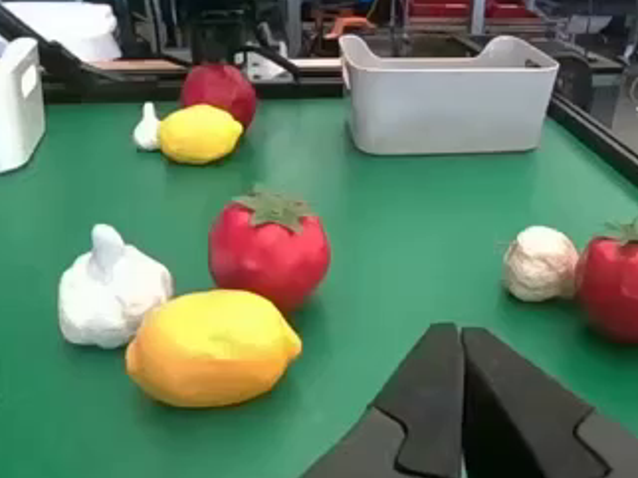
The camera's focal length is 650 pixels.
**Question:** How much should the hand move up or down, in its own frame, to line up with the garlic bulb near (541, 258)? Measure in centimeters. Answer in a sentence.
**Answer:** The gripper's vertical error to the garlic bulb near (541, 258), expressed in its own frame, is 9 cm down.

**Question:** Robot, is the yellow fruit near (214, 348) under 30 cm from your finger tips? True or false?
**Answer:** true

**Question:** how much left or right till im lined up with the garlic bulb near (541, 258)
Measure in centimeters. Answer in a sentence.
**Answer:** The arm's lateral step to align the jaws with the garlic bulb near (541, 258) is 7 cm to the right.

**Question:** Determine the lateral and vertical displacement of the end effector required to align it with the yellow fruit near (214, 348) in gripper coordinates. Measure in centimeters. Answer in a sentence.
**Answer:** The sideways and vertical offset from the gripper's axis to the yellow fruit near (214, 348) is 9 cm to the left and 9 cm down.

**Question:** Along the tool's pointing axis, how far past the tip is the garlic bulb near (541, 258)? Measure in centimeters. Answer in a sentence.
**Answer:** For the fingertips to be even with the garlic bulb near (541, 258), the arm must advance 26 cm.

